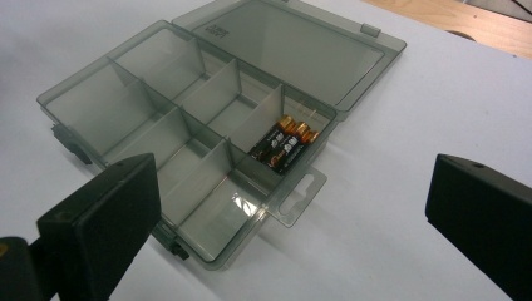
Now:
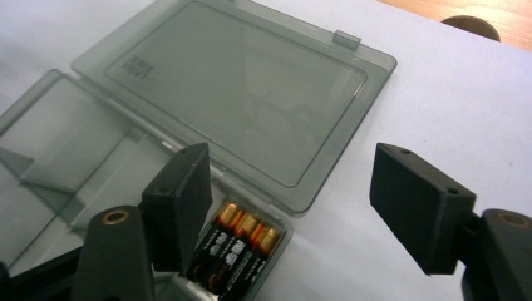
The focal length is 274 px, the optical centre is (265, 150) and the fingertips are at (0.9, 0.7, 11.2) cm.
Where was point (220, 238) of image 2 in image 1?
[278, 136]
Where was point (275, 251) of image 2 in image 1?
[317, 139]
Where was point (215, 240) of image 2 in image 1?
[275, 136]
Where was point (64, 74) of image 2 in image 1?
[172, 22]
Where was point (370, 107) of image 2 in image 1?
[386, 72]
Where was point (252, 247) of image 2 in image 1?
[303, 142]
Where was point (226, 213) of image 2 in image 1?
[284, 122]
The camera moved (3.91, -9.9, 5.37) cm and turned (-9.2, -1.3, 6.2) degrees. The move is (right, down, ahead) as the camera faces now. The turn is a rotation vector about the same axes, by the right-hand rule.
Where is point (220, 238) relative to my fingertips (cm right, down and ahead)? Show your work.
In image 1: (278, 136)
Lens distortion: small
With the camera's turn undone = (278, 136) rotated by (9.2, 1.3, -6.2) degrees = (281, 89)
Disparity in y = 89 - 238 = -149 px
Pixels from centre = 89 - 150 = -61 px
Depth = (focal length * move down - pixels from centre * move ahead) / disparity = (274 * (-9.9) - (-61) * 5.37) / (-149) = (-2712.6 - (-327.57)) / (-149) = -2385.03 / (-149) = 16.0 cm
Right of the camera = (x - centre x) * depth / focal length = (220 - 265) * 16.0 / 274 = -2.6 cm
Down from the camera = (y - centre y) * depth / focal length = (238 - 150) * 16.0 / 274 = 5.1 cm
Offset = (right, down, depth) - fingertips = (-2.6, 5.1, 16.0) - (0.9, 0.7, 11.2) = (-3.5, 4.4, 4.8) cm
Is that point where the fingertips would close? no
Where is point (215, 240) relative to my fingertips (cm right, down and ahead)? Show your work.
In image 1: (275, 136)
Lens distortion: small
With the camera's turn undone = (275, 136) rotated by (9.2, 1.3, -6.2) degrees = (277, 90)
Disparity in y = 90 - 240 = -150 px
Pixels from centre = 90 - 150 = -60 px
Depth = (focal length * move down - pixels from centre * move ahead) / disparity = (274 * (-9.9) - (-60) * 5.37) / (-150) = (-2712.6 - (-322.2)) / (-150) = -2390.4 / (-150) = 15.9 cm
Right of the camera = (x - centre x) * depth / focal length = (215 - 265) * 15.9 / 274 = -2.9 cm
Down from the camera = (y - centre y) * depth / focal length = (240 - 150) * 15.9 / 274 = 5.2 cm
Offset = (right, down, depth) - fingertips = (-2.9, 5.2, 15.9) - (0.9, 0.7, 11.2) = (-3.8, 4.5, 4.7) cm
Is that point where the fingertips would close? no
